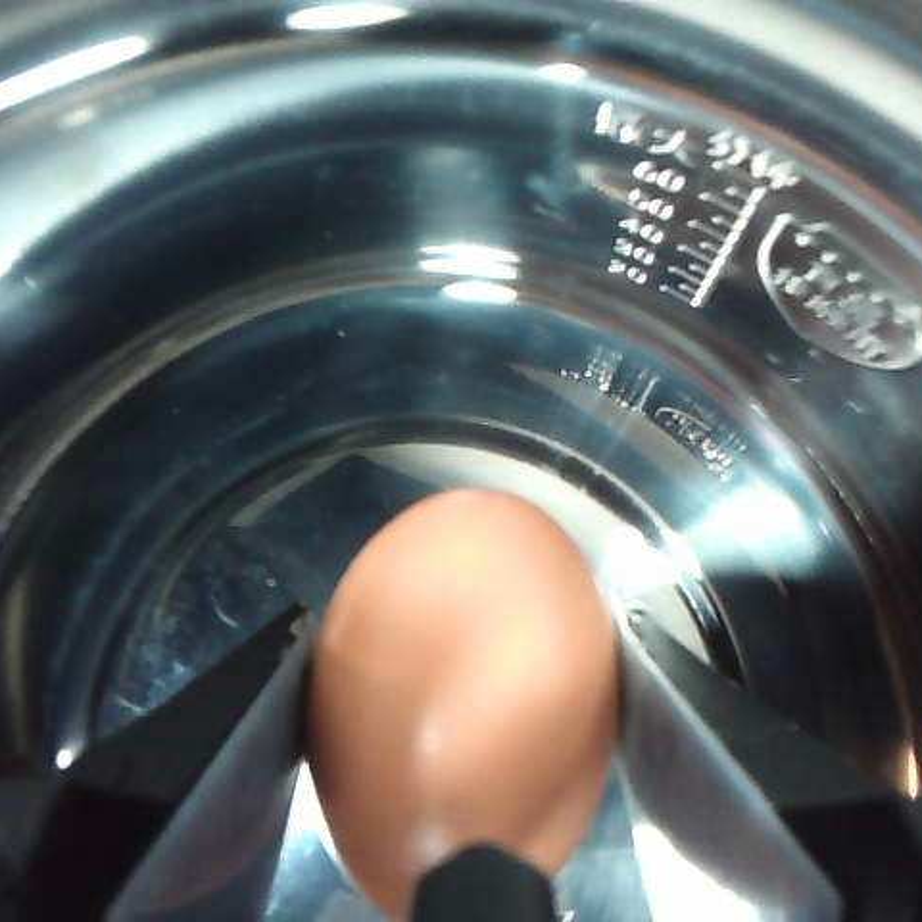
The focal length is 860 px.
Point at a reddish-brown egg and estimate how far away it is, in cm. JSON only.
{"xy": [461, 680], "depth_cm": 10.0}
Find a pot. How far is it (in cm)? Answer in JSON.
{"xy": [419, 191], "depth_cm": 12.9}
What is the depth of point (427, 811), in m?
0.096
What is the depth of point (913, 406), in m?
0.121
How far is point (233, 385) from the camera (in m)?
0.153
